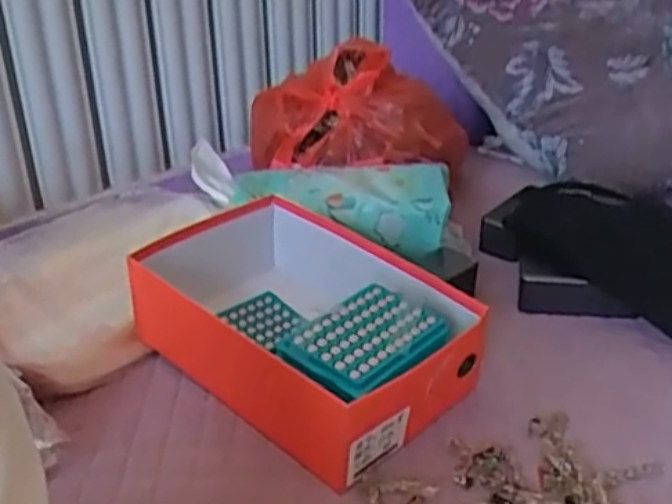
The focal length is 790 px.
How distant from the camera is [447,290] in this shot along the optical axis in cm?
75.2

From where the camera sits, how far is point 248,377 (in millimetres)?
676

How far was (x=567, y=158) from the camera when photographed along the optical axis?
1.138 meters

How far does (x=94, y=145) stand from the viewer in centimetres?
118.9

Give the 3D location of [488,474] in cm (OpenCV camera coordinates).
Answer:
(12.4, 18.1, 64.0)

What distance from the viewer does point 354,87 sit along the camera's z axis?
1.038 metres

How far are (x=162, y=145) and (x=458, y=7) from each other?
512mm

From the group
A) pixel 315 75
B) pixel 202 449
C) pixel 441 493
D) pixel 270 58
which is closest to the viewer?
pixel 441 493

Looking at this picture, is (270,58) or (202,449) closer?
(202,449)

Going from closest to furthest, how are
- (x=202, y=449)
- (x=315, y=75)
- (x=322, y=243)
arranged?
(x=202, y=449) < (x=322, y=243) < (x=315, y=75)

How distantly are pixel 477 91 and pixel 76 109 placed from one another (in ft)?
1.960

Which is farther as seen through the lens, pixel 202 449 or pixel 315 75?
pixel 315 75

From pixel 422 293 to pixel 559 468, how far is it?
0.210m

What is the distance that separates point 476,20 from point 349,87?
235 millimetres

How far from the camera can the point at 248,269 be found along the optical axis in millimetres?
876

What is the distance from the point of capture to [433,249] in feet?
2.944

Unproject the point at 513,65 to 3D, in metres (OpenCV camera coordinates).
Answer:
(0.253, -0.266, 1.117)

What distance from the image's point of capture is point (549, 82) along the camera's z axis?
3.766 ft

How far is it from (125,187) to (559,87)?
26.67 inches

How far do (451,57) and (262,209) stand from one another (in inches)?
19.42

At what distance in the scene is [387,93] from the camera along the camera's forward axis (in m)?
1.025

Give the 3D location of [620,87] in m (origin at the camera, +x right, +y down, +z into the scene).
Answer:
(0.407, -0.235, 1.119)

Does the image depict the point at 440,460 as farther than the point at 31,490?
Yes
